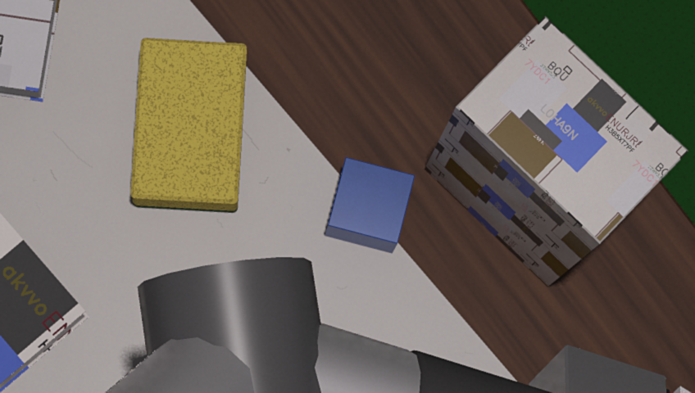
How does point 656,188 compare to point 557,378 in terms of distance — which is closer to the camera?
point 557,378

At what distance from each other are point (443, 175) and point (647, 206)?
0.12 meters

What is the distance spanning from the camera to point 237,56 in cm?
114.3

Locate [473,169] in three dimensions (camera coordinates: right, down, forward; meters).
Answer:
(0.065, -0.014, 1.083)

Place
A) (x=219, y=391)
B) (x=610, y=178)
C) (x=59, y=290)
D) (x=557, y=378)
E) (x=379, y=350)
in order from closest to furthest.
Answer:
1. (x=219, y=391)
2. (x=379, y=350)
3. (x=557, y=378)
4. (x=610, y=178)
5. (x=59, y=290)

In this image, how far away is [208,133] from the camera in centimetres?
113.5

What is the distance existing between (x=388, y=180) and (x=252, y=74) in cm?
10.6

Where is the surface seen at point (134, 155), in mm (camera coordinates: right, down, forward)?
(-115, -22, 1132)

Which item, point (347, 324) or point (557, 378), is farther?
point (347, 324)

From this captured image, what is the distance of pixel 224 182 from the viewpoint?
113.1cm

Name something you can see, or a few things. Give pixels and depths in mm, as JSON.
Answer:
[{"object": "box", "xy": [551, 153], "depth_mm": 1006}, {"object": "sponge", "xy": [188, 125], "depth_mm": 1135}]

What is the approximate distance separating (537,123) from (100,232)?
10.95 inches

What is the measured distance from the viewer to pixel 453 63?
3.888ft

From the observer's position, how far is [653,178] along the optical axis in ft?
3.30

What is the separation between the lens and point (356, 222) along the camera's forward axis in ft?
3.70

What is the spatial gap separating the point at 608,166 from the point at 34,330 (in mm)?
325

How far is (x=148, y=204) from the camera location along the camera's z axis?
3.763ft

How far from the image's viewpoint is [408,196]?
1.13 meters
